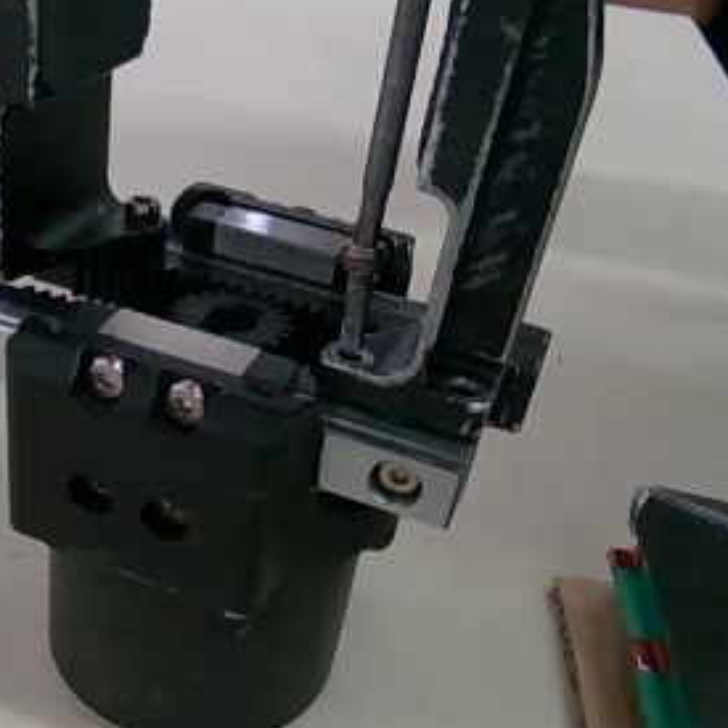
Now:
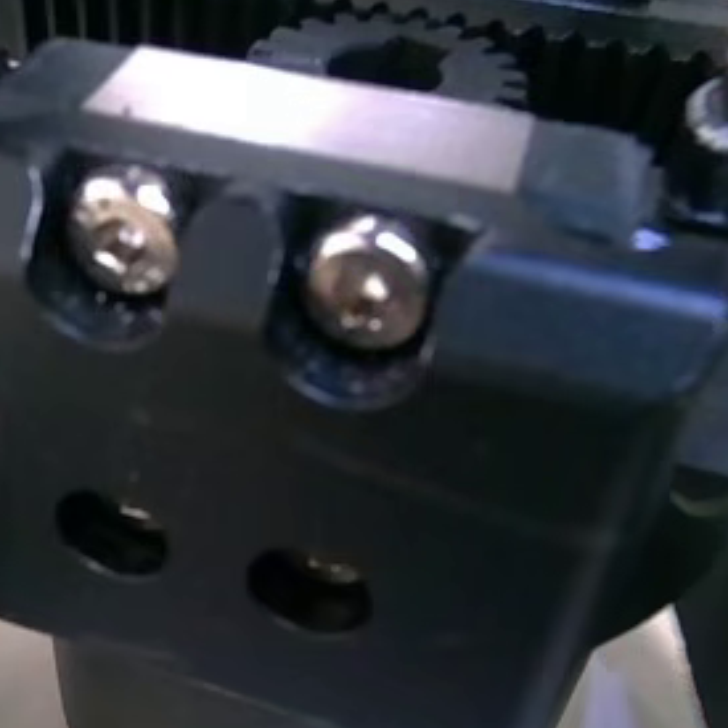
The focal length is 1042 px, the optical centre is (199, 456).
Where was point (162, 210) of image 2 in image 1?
[120, 370]
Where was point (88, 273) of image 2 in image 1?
[92, 389]
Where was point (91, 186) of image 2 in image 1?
[96, 360]
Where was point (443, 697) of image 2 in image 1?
[223, 582]
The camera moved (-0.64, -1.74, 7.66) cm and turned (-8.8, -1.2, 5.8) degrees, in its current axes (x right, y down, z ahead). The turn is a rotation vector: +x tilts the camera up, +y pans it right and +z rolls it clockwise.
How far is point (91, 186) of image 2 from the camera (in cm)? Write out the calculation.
In image 1: (96, 360)
Lens distortion: small
With the camera's turn undone = (96, 360) rotated by (8.8, 1.2, -5.8) degrees = (98, 206)
Disparity in y = 206 - 186 = 20 px
Pixels from centre = 206 - 456 = -250 px
Depth = (focal length * move down - pixels from centre * move ahead) / disparity = (1042 * (-1.74) - (-250) * 7.66) / 20 = (-1813.08 - (-1915)) / 20 = 101.92 / 20 = 5.1 cm
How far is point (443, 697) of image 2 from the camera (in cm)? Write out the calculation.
In image 1: (223, 582)
Lens distortion: small
With the camera's turn undone = (223, 582) rotated by (8.8, 1.2, -5.8) degrees = (249, 417)
Disparity in y = 417 - 697 = -280 px
Pixels from centre = 417 - 456 = -39 px
Depth = (focal length * move down - pixels from centre * move ahead) / disparity = (1042 * (-1.74) - (-39) * 7.66) / (-280) = (-1813.08 - (-298.74)) / (-280) = -1514.34 / (-280) = 5.4 cm
